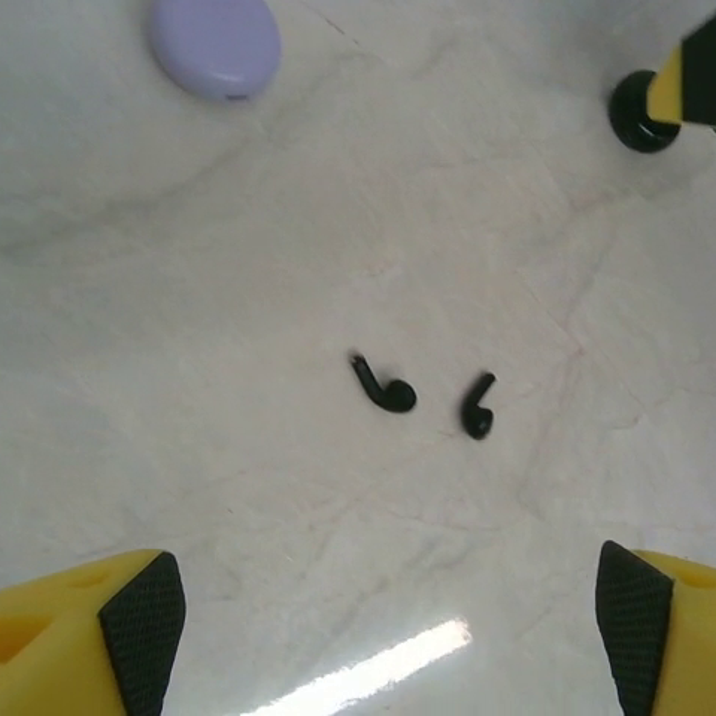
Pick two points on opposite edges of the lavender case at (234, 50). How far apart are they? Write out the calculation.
Physical size ≈ 4.8 cm
Opposite edges: (152, 50), (281, 50)
Size in pixels = 281 - 152 = 129 px
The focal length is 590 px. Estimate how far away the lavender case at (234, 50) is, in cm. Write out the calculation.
Depth = focal length * physical size / size in pixels = 590 * 4.8 / 129 = 22.0 cm
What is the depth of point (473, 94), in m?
0.300
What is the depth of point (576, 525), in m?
0.297
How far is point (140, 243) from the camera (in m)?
0.214
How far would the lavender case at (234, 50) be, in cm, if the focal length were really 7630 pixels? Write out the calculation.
Depth = focal length * physical size / size in pixels = 7630 * 4.8 / 129 = 283.9 cm
